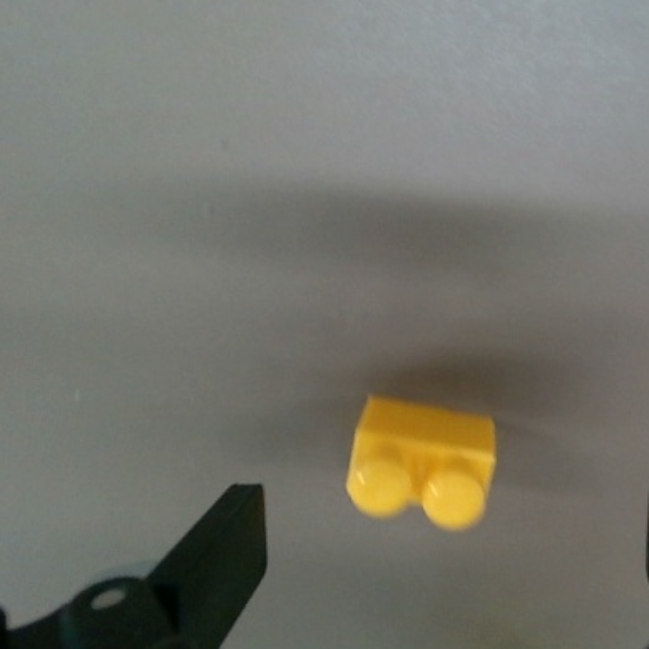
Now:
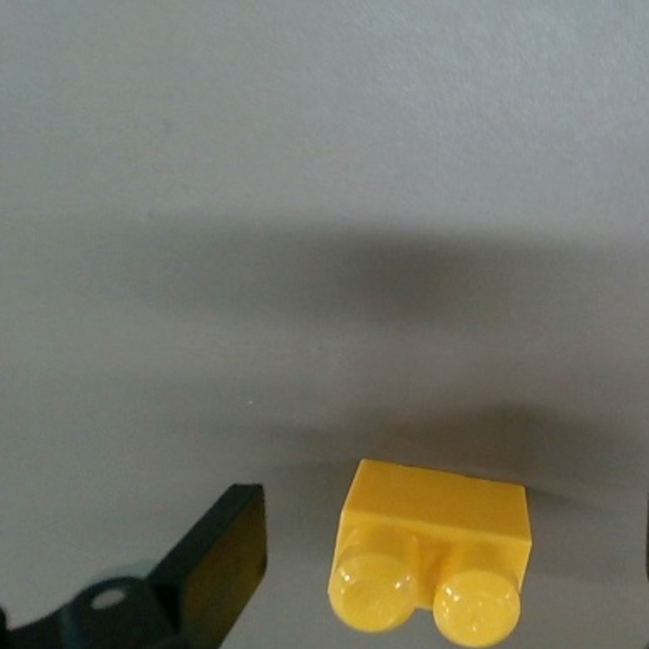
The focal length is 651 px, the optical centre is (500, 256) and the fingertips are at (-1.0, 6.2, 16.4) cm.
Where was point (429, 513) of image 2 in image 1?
[421, 434]
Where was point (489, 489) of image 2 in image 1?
[466, 419]
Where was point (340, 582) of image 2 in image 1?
[356, 481]
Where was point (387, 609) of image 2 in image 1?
[390, 501]
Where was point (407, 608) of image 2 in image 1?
[404, 501]
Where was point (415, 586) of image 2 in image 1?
[410, 485]
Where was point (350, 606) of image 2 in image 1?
[363, 498]
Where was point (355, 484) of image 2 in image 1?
[365, 412]
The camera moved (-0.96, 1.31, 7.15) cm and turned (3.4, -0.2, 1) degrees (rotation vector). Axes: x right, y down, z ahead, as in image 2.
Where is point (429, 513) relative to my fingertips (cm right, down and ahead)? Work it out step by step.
Match in image 1: (421, 434)
Lens distortion: small
With the camera's turn undone = (421, 434) rotated by (-3.4, 0.2, -1) degrees = (425, 478)
Disparity in y = 478 - 513 = -35 px
Pixels from centre = 478 - 256 = 222 px
Depth = (focal length * move down - pixels from centre * move ahead) / disparity = (651 * 1.31 - 222 * 7.15) / (-35) = (852.81 - 1587.3) / (-35) = -734.49 / (-35) = 21.0 cm
Right of the camera = (x - centre x) * depth / focal length = (429 - 500) * 21.0 / 651 = -2.3 cm
Down from the camera = (y - centre y) * depth / focal length = (513 - 256) * 21.0 / 651 = 8.3 cm
Offset = (right, down, depth) - fingertips = (-2.3, 8.3, 21.0) - (-1.0, 6.2, 16.4) = (-1.3, 2.1, 4.6) cm
Between the fingers? no
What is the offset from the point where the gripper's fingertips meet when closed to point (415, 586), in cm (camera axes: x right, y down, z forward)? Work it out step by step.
Match in image 1: (410, 485)
Lens distortion: small
With the camera's turn undone = (410, 485) rotated by (-3.4, 0.2, -1) degrees = (415, 531)
Disparity in y = 531 - 586 = -55 px
Pixels from centre = 531 - 256 = 275 px
Depth = (focal length * move down - pixels from centre * move ahead) / disparity = (651 * 1.31 - 275 * 7.15) / (-55) = (852.81 - 1966.25) / (-55) = -1113.44 / (-55) = 20.2 cm
Right of the camera = (x - centre x) * depth / focal length = (415 - 500) * 20.2 / 651 = -2.6 cm
Down from the camera = (y - centre y) * depth / focal length = (586 - 256) * 20.2 / 651 = 10.2 cm
Offset = (right, down, depth) - fingertips = (-2.6, 10.2, 20.2) - (-1.0, 6.2, 16.4) = (-1.6, 4.0, 3.8) cm
Between the fingers? no
